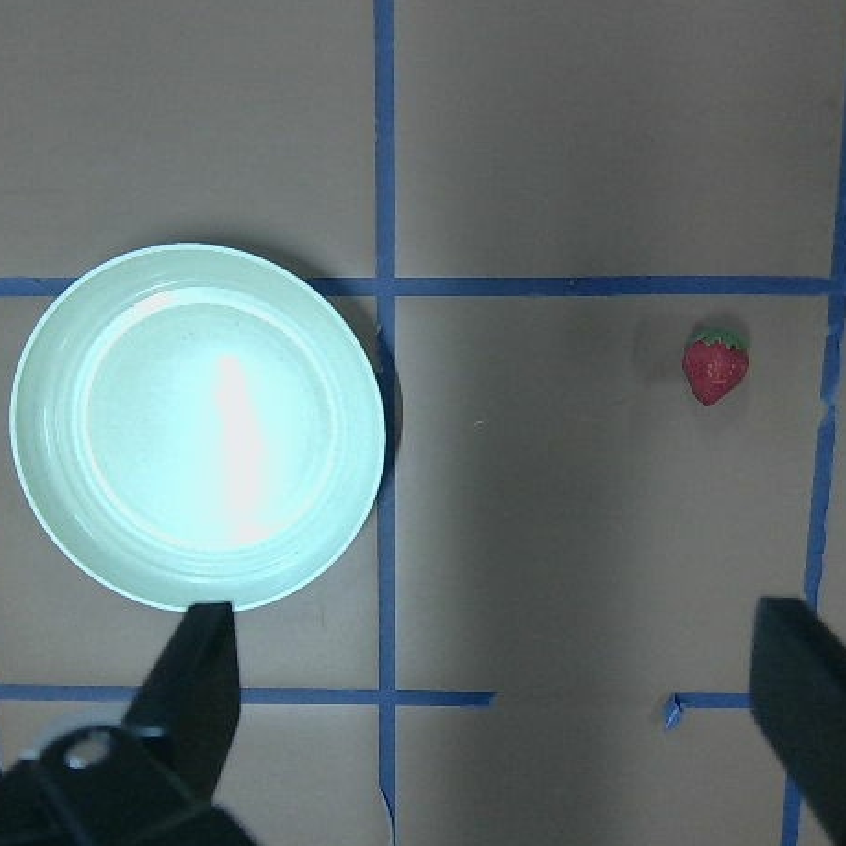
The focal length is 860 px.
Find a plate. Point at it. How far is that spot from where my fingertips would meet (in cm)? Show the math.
Where the fingertips would meet: at (492, 626), depth: about 15.9 cm
Plate: at (197, 407), depth: about 46.7 cm
Ahead = object depth - fingertip depth = 46.7 - 15.9 = 30.8 cm
Right of the fingertips: about -13.8 cm
Down from the fingertips: about -4.4 cm
Total distance = sqrt(ahead^2 + right^2 + down^2) = sqrt(30.8^2 + (-13.8)^2 + (-4.4)^2) = 34.0 cm
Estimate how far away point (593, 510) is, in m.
0.48
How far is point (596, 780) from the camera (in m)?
0.51
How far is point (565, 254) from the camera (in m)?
0.45
